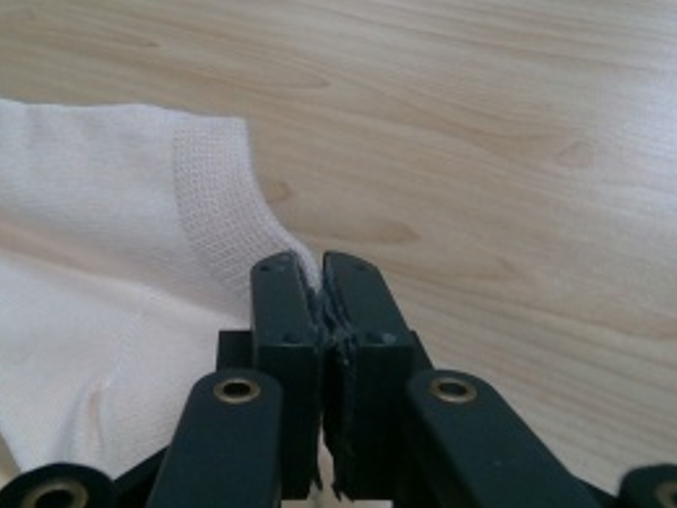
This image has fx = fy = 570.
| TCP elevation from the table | 6 cm. |
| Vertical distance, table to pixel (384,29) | 0 cm. |
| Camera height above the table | 16 cm. |
